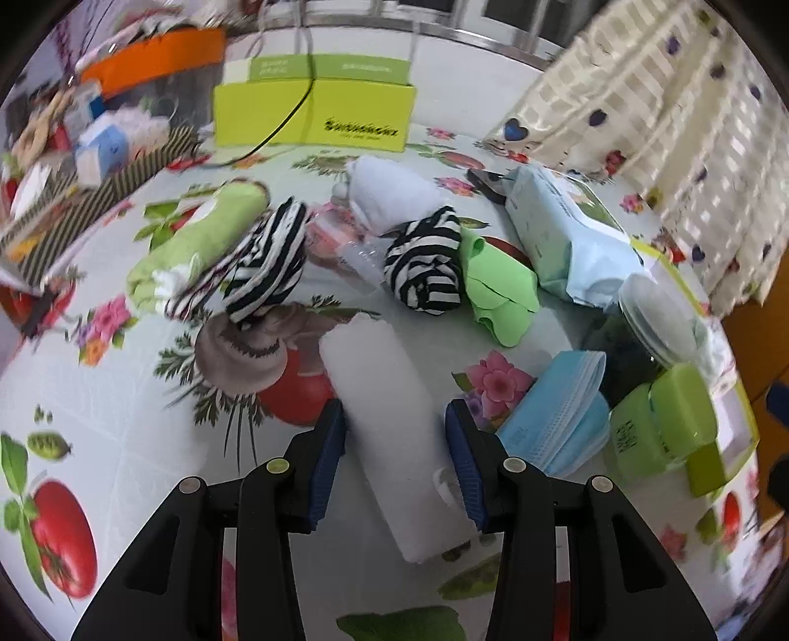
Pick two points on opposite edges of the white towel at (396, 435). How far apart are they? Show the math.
Actual size ≈ 3.6 cm
Opposite edges: (357, 454), (440, 414)
Size in pixels = √((440 - 357)² + (454 - 414)²) = 92 px
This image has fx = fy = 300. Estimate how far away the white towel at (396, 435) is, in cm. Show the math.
Depth = focal length × actual size / size in pixels = 300 × 3.6 / 92 = 11.7 cm
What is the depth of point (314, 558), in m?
0.09
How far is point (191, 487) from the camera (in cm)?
6.2
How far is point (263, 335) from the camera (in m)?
0.15
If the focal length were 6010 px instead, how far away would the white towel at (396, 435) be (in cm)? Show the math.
Depth = focal length × actual size / size in pixels = 6010 × 3.6 / 92 = 235.2 cm
